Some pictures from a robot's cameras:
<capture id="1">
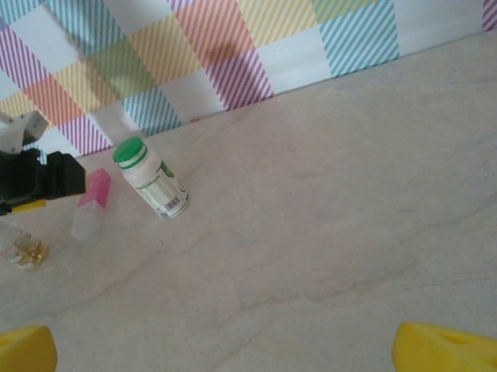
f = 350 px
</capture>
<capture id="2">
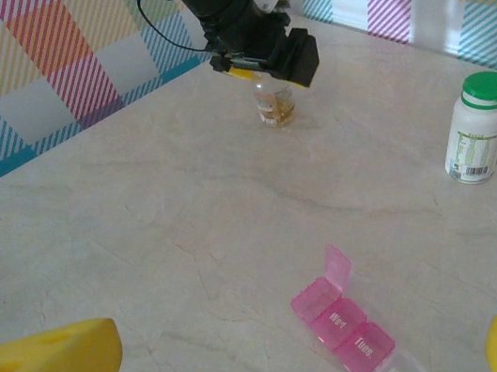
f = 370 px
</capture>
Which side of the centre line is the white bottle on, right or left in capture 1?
left
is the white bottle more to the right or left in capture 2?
right
